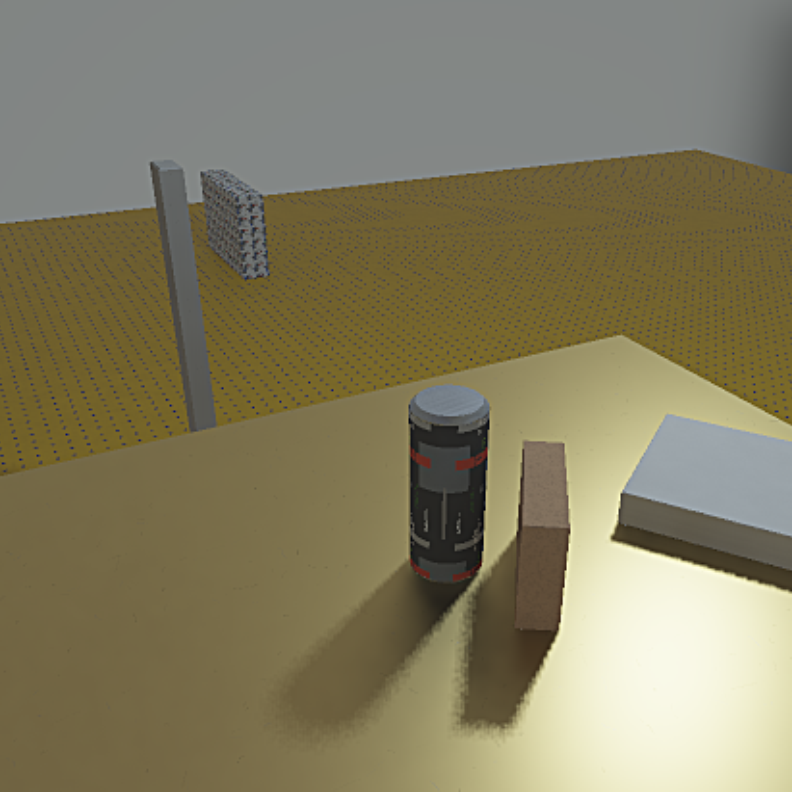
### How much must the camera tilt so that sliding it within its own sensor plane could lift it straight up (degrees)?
27

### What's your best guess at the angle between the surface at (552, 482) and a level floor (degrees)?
0

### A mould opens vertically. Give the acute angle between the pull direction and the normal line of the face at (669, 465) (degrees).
0

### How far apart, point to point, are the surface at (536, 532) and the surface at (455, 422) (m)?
0.08

